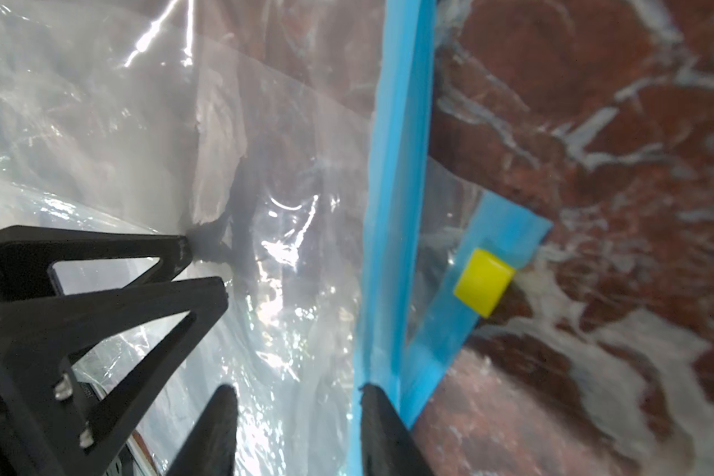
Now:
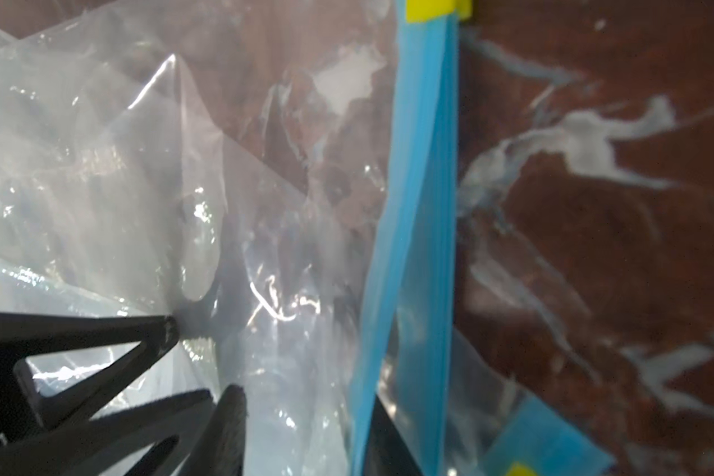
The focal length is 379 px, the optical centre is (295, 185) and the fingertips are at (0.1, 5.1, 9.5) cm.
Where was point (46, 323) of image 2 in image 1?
[75, 233]
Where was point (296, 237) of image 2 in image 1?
[295, 125]
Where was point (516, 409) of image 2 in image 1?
[476, 208]
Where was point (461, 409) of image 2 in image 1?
[435, 229]
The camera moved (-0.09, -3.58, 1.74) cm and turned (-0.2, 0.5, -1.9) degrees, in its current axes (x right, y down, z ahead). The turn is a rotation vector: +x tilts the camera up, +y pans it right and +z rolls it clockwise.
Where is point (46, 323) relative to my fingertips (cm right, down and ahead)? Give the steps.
Match in image 1: (75, 233)
Lens distortion: small
Corrected for the turn = (75, 233) rotated by (0.2, -0.5, 1.9) degrees = (69, 224)
Shift in y = 224 - 323 = -99 px
Pixels from centre = 224 - 185 = 39 px
Depth = (focal length * move down - pixels from centre * move ahead) / shift = (379 * (-3.58) - 39 * 1.74) / (-99) = (-1356.82 - 67.86) / (-99) = -1424.68 / (-99) = 14.4 cm
Right of the camera ≈ -9.5 cm
Down from the camera ≈ 4.9 cm
From the fingertips = (right, down, depth) - fingertips = (-9.5, 4.9, 14.4) - (0.1, 5.1, 9.5) = (-9.6, -0.2, 4.9) cm
Would closing now pinch that exact spot? no
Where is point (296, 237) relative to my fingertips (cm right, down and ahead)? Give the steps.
Match in image 1: (295, 125)
Lens distortion: small
Corrected for the turn = (295, 125) rotated by (0.2, -0.5, 1.9) degrees = (294, 124)
Shift in y = 124 - 237 = -113 px
Pixels from centre = 124 - 185 = -61 px
Depth = (focal length * move down - pixels from centre * move ahead) / shift = (379 * (-3.58) - (-61) * 1.74) / (-113) = (-1356.82 - (-106.14)) / (-113) = -1250.68 / (-113) = 11.1 cm
Right of the camera = (x - centre x) * depth / focal length = (296 - 295) * 11.1 / 379 = 0.0 cm
Down from the camera = (y - centre y) * depth / focal length = (237 - 185) * 11.1 / 379 = 1.5 cm
From the fingertips = (right, down, depth) - fingertips = (0.0, 1.5, 11.1) - (0.1, 5.1, 9.5) = (-0.1, -3.6, 1.6) cm
Would closing now pinch that exact spot? no
